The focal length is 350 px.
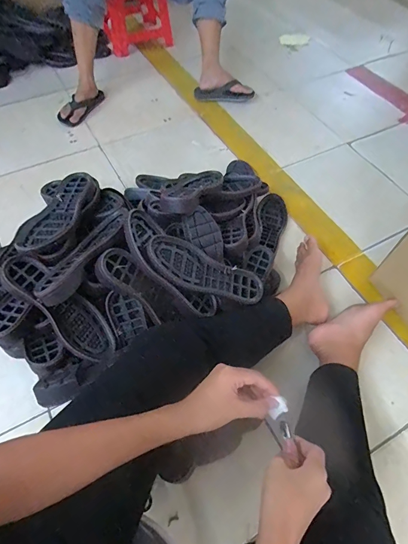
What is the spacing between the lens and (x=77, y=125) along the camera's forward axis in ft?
4.19

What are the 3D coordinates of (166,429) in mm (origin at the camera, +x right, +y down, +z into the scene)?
(-47, 195, 434)

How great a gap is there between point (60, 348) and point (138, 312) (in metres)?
0.17

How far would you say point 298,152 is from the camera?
4.048 feet

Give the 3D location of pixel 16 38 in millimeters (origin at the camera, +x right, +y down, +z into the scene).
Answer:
(-736, -917, 1375)

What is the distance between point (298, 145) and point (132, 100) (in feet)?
2.10

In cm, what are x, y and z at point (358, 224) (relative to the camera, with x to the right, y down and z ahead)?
(45.7, -14.1, 103.9)

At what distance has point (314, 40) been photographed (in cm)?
164.2

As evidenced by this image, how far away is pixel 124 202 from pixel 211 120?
0.64m

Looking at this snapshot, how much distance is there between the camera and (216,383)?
0.45 metres

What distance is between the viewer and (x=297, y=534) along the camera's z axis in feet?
1.24

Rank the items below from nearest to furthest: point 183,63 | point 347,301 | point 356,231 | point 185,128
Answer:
point 347,301 < point 356,231 < point 185,128 < point 183,63

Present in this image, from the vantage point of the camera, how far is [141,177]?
43.11 inches

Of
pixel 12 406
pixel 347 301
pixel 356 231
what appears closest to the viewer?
pixel 12 406

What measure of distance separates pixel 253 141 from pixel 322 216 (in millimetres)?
391

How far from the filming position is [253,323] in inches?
29.58

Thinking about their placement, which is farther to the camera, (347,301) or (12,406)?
(347,301)

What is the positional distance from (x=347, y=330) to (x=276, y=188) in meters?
0.53

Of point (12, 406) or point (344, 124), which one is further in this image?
point (344, 124)

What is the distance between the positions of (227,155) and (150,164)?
270mm

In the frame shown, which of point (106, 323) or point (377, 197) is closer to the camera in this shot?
point (106, 323)

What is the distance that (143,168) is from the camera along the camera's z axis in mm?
1192

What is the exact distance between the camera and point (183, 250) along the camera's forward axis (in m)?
0.73
